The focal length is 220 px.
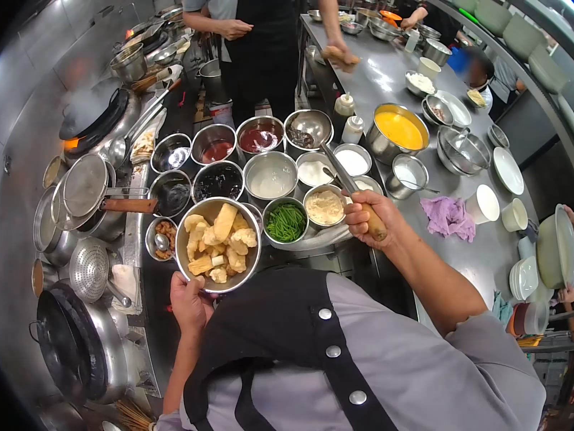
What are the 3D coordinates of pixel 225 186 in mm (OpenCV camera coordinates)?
(-174, -82, 609)

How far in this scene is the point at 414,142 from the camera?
57.5 cm

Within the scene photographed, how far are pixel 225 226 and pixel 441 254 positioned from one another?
621 millimetres

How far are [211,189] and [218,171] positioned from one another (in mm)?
58

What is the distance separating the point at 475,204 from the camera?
0.562 metres

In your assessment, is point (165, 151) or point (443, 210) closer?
point (443, 210)

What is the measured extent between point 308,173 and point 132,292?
2.129ft

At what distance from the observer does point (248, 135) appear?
0.671 metres

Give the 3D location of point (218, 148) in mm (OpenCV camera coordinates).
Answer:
(-238, -226, 709)

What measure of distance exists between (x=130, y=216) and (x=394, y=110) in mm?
963

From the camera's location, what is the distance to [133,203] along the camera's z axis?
17.46 inches

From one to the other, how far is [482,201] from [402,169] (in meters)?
0.319

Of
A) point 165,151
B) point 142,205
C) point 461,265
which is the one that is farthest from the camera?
point 165,151

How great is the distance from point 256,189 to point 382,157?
403 millimetres

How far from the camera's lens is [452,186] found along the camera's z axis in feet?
2.104

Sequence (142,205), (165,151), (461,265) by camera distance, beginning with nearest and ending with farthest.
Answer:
(142,205), (461,265), (165,151)

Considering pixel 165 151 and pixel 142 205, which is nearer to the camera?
pixel 142 205

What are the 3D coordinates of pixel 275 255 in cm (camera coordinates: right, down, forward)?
(-6.3, 21.0, 115.5)

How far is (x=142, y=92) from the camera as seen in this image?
0.922m

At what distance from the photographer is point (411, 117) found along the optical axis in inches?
23.22

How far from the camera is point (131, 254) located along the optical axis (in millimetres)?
589

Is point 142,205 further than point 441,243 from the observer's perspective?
No

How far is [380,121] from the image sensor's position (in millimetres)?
607
